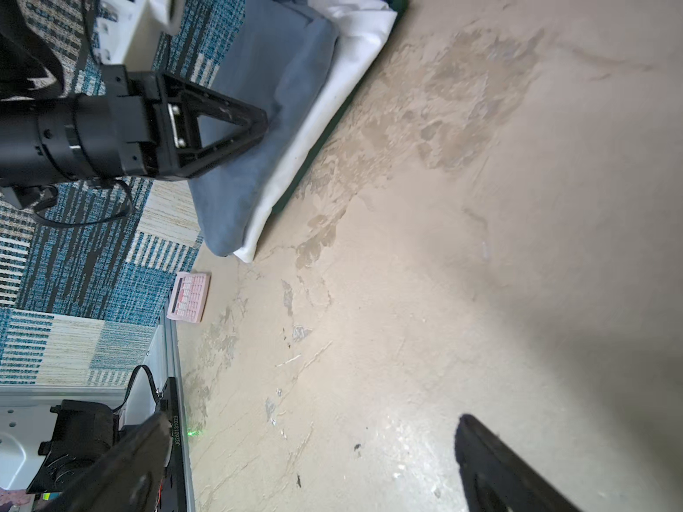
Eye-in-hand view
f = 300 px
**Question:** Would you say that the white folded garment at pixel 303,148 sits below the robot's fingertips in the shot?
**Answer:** No.

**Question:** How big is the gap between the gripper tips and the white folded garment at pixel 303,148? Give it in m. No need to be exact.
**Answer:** 0.23 m.

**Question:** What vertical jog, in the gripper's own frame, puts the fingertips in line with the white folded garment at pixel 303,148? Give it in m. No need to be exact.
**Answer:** 0.05 m up.

